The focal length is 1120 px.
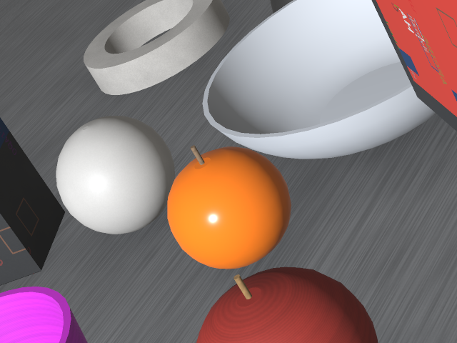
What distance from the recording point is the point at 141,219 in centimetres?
61.7

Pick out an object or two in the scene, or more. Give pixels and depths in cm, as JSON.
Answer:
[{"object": "bowl", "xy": [314, 83], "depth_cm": 66.5}, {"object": "ball", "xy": [115, 174], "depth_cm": 60.1}]

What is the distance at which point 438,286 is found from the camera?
0.474m

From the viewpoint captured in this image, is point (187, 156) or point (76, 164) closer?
point (76, 164)

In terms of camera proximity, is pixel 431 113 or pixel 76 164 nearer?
pixel 431 113

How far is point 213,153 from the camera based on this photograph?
21.51 inches

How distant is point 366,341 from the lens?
1.345ft

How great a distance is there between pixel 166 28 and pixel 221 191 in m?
0.386

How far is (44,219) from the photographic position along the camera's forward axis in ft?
2.230

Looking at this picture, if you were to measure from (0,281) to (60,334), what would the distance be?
24.4 centimetres

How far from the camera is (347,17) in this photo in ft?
2.223

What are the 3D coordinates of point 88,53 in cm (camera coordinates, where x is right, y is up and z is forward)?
(-10.6, 8.9, 85.5)

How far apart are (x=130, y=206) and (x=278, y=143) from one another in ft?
0.324

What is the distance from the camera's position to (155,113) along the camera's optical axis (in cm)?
76.6

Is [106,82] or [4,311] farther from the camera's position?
[106,82]

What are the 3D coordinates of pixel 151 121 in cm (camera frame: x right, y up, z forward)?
(-5.2, 3.3, 75.8)

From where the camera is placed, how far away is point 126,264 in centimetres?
61.7

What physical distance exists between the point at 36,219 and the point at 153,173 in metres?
0.100
